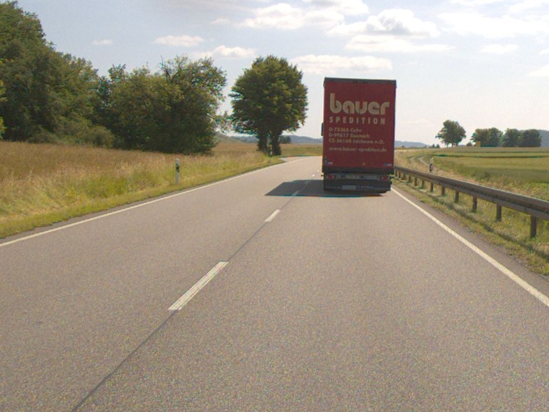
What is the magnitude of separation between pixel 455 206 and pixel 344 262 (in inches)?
561

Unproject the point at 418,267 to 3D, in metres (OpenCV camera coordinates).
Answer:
(1.91, 0.79, 13.17)

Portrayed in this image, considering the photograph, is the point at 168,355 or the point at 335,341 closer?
the point at 168,355

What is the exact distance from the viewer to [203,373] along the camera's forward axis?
6983mm

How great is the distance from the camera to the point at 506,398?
6.26 m

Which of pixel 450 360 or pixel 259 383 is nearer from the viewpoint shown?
pixel 259 383

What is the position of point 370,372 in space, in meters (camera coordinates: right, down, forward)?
(0.66, 1.09, 6.92)

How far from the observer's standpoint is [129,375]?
6.97 metres

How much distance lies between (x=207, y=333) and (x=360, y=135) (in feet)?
86.0

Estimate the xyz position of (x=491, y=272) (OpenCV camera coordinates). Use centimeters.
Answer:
(278, 82, 1274)

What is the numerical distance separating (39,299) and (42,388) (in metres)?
4.01

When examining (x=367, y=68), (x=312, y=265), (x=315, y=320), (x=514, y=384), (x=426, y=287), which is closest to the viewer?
(x=514, y=384)

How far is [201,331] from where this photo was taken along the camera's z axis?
856 centimetres

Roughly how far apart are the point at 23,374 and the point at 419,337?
320 centimetres

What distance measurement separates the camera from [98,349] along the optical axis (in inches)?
310

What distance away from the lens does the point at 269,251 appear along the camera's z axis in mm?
15159

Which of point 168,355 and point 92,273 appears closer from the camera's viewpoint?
point 168,355

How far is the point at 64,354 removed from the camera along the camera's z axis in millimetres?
7719

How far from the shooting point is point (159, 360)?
24.7 ft

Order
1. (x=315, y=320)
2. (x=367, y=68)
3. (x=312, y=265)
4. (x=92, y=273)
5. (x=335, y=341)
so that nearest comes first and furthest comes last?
1. (x=335, y=341)
2. (x=315, y=320)
3. (x=92, y=273)
4. (x=312, y=265)
5. (x=367, y=68)

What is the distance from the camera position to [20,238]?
17521 mm

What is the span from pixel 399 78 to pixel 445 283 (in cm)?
2317

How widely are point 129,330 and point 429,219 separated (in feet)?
49.6
